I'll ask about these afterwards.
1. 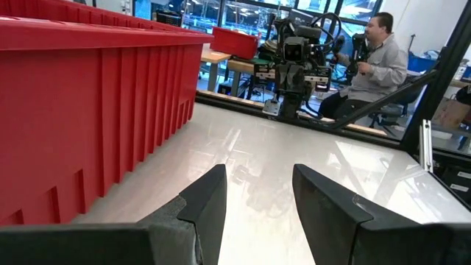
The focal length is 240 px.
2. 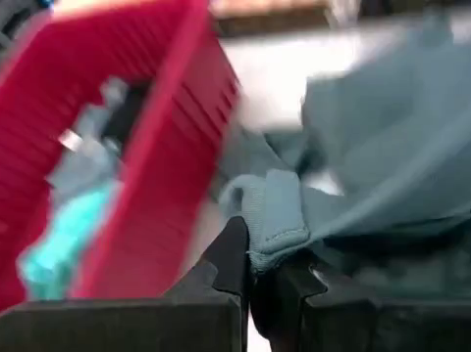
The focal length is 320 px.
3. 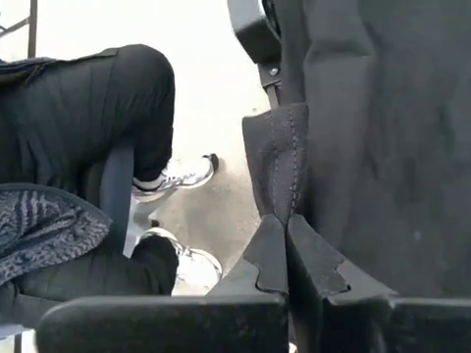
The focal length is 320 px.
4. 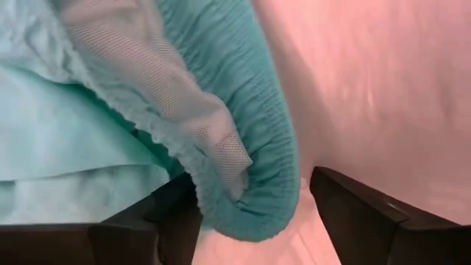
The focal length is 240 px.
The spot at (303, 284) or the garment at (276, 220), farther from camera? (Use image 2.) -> the garment at (276, 220)
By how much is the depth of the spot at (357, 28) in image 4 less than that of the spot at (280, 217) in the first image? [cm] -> 26.9 centimetres
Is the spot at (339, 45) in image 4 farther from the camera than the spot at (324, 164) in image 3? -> no
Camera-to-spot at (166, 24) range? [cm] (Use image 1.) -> around 56.8 centimetres
